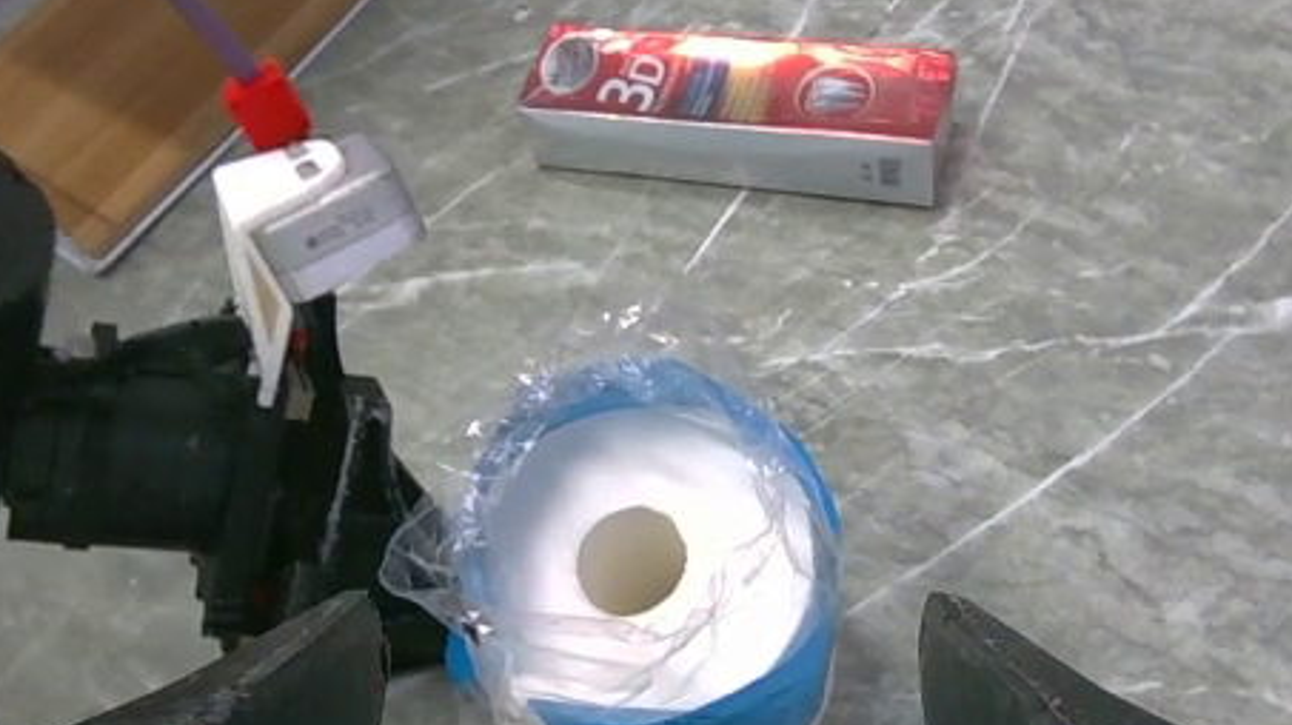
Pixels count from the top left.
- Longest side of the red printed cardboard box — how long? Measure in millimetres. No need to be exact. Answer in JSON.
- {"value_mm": 197}
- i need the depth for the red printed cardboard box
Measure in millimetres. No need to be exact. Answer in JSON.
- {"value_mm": 483}
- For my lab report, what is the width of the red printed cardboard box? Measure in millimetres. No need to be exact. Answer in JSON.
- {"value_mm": 66}
